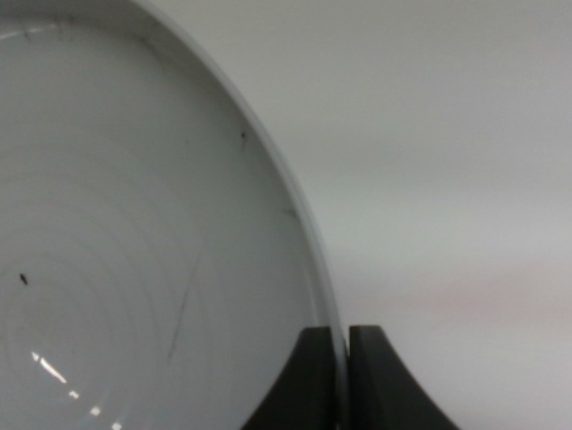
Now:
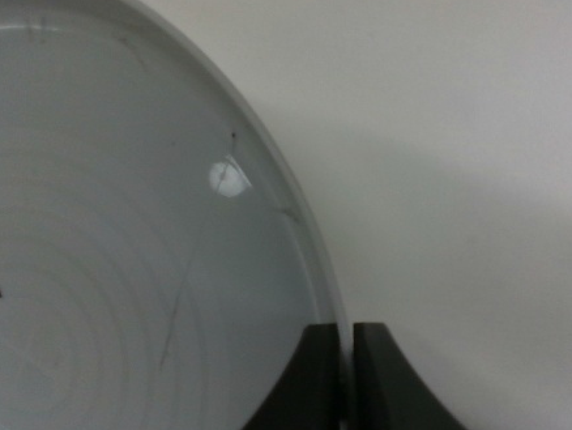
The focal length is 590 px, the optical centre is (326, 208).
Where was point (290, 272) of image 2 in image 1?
moved
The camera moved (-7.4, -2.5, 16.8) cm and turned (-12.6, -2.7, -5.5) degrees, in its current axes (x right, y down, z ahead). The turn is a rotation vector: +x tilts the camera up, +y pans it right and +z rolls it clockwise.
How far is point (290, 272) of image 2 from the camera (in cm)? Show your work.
In image 1: it moved, so can't triangulate
Depth by eye: about 13.1 cm
